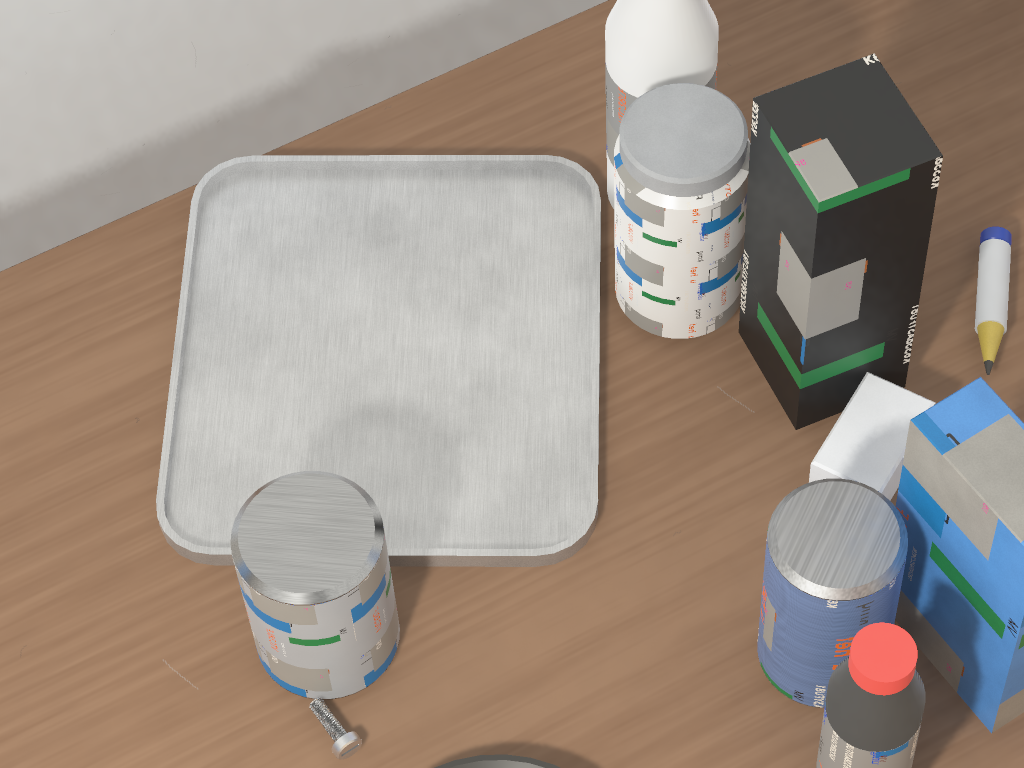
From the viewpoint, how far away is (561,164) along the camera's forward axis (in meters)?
1.48

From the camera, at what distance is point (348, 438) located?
139.3 cm

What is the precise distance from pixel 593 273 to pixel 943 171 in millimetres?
215

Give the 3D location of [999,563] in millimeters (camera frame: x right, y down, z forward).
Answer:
(222, 82, 1176)

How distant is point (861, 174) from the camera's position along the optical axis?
4.017ft

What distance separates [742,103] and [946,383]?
22.2 cm

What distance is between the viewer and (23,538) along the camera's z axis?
1.37 m

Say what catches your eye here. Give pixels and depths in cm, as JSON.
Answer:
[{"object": "can", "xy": [826, 581], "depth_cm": 120.0}, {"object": "jar", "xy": [680, 210], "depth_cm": 131.8}]

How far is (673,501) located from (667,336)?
0.331 ft

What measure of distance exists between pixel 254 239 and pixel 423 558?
9.25 inches

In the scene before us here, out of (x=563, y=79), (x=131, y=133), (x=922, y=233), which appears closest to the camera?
(x=922, y=233)

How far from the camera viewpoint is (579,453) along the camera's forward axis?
1.38m

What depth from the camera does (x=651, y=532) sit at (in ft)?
4.45

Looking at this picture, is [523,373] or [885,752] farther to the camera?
[523,373]

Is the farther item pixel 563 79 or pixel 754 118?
pixel 563 79

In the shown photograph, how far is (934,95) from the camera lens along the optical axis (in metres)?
1.51

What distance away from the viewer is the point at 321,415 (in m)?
1.40

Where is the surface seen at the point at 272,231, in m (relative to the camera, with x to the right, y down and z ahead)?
(-0.136, -0.087, 1.471)
